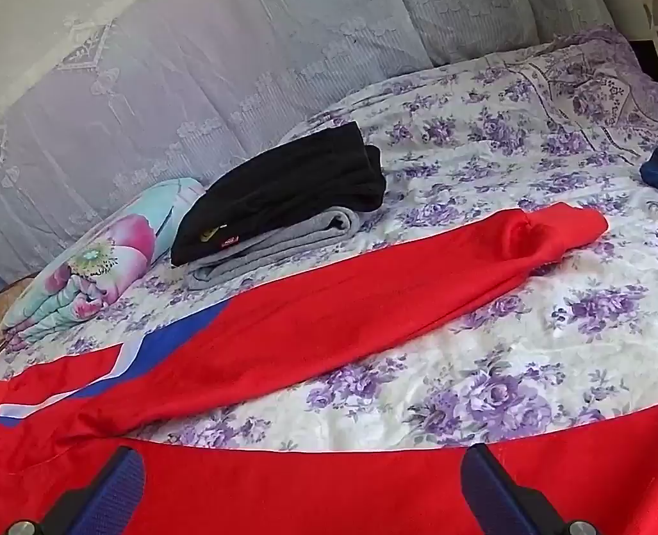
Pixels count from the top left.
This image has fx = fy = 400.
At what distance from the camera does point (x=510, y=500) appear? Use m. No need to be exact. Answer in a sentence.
The depth of point (x=510, y=500) is 0.07 meters.
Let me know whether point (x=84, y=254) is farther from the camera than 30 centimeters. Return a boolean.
True
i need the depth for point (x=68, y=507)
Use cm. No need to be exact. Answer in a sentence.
Seen from the camera, point (x=68, y=507) lies at a depth of 6 centimeters.
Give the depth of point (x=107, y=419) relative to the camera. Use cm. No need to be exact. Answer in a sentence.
The estimated depth of point (x=107, y=419) from the camera is 24 centimeters.
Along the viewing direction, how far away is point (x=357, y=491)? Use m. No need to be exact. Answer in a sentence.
Seen from the camera, point (x=357, y=491) lies at a depth of 0.14 meters.
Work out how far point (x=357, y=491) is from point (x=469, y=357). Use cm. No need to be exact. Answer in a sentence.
The real-world distance between point (x=357, y=491) and point (x=469, y=357) is approximately 10 centimeters.
